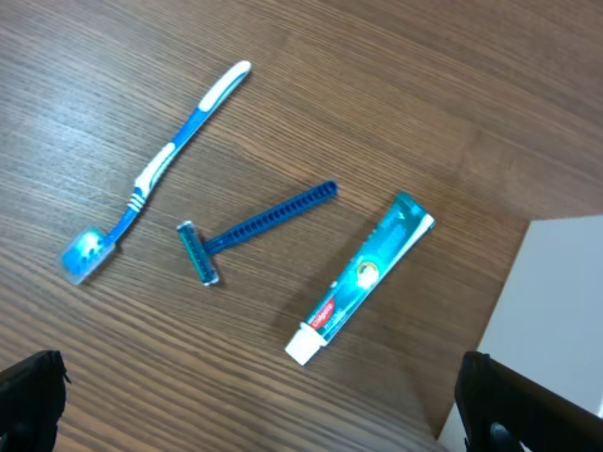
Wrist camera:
Q1. The toothpaste sits toward which compass direction, east or west, if this photo was taken with the camera level and looking south?
A1. west

Q2. If the toothpaste were pushed directly toward the centre of the photo, which way would it move in the image, left or right?
A2. left

